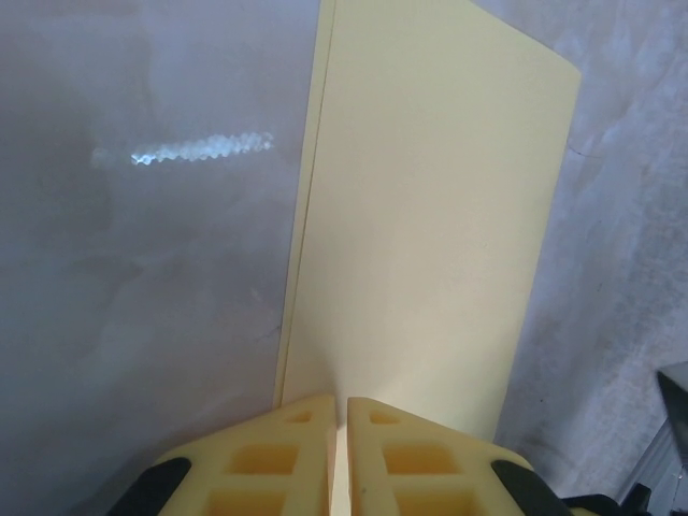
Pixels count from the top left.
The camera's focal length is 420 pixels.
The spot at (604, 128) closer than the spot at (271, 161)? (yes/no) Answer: No
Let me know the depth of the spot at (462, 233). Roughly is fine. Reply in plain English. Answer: It's 112 mm away.
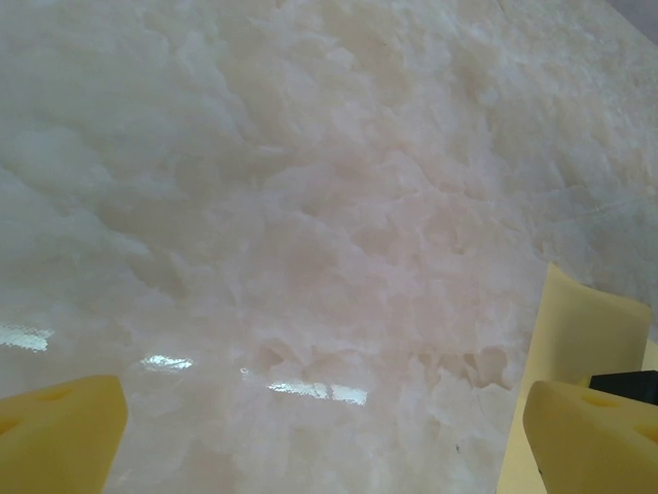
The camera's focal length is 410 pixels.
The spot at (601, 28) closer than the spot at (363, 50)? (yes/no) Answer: No
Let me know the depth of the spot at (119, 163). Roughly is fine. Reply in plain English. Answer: It's 183 mm away.
